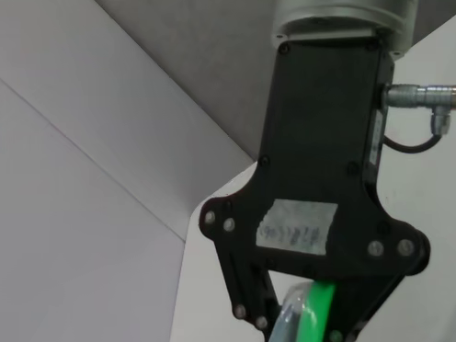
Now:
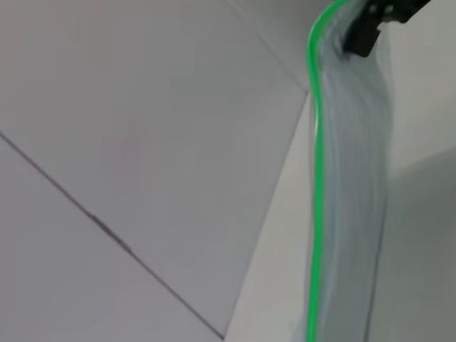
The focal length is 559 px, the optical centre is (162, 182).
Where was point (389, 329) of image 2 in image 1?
out of view
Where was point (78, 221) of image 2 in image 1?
out of view
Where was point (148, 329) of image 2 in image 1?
out of view
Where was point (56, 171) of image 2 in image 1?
out of view
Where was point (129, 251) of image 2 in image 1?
out of view
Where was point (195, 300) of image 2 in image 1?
out of view
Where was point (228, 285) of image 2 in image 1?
out of view
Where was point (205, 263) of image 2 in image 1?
out of view
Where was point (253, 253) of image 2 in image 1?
out of view
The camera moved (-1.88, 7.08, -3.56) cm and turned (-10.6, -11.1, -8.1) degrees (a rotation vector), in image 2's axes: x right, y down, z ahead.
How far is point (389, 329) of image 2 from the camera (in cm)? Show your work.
Same point in image 1: out of view, so can't triangulate
Estimated depth ≈ 40.6 cm
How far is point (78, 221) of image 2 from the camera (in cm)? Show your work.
Same point in image 1: out of view, so can't triangulate
Estimated depth ≈ 48.1 cm
